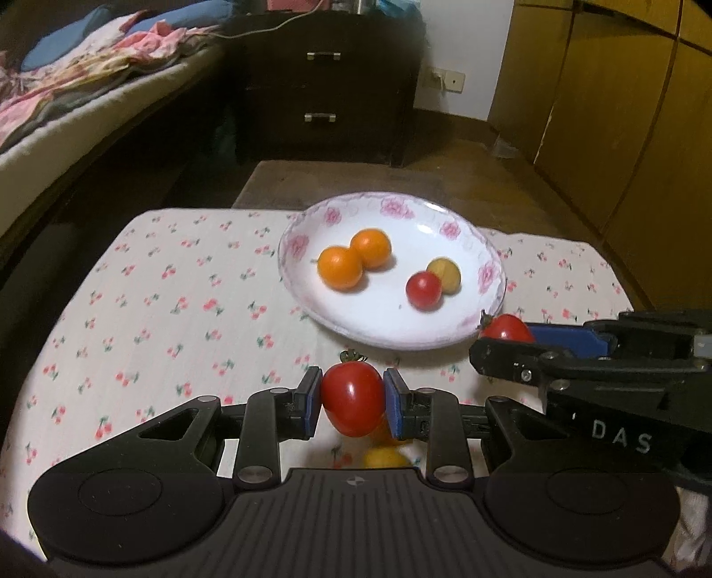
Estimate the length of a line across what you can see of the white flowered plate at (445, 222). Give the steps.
Real size ≈ 18.1 cm
Edges: (279, 242), (502, 299)
Size in the image = √((502 - 279)² + (299 - 242)²) = 230 px
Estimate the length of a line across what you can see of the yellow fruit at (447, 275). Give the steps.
Real size ≈ 3.3 cm
Edges: (436, 259), (458, 291)
Size in the image = √((458 - 436)² + (291 - 259)²) = 39 px
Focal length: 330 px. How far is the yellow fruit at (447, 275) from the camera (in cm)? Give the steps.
Distance from the camera = focal length × real size / size in the image = 330 × 3.3 / 39 = 27.9 cm
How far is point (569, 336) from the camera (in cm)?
14.2
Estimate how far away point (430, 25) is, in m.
0.939
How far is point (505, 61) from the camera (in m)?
0.986
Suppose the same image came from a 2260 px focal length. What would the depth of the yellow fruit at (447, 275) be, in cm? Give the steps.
Distance from the camera = focal length × real size / size in the image = 2260 × 3.3 / 39 = 191.2 cm
